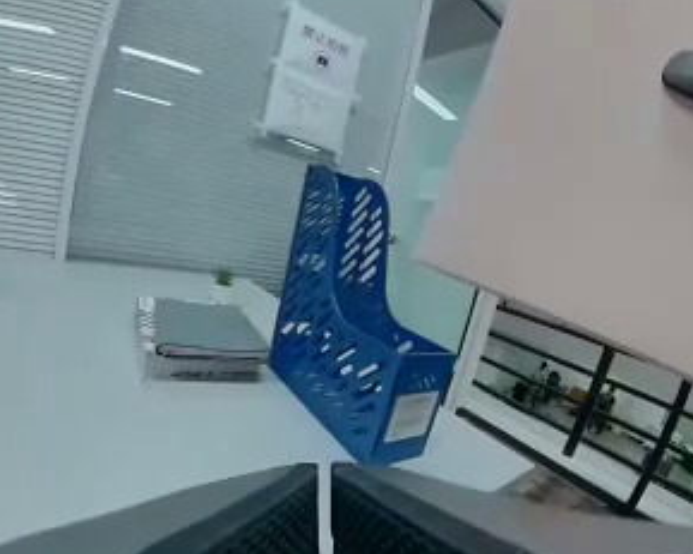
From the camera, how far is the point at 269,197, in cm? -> That's 116.5 centimeters.
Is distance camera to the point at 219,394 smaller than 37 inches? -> yes
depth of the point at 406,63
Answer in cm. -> Depth: 137.9 centimeters.
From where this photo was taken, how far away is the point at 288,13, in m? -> About 1.042 meters from the camera.
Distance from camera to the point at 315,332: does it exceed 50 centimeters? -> no
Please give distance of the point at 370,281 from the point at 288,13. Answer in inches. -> About 41.9 inches apart.
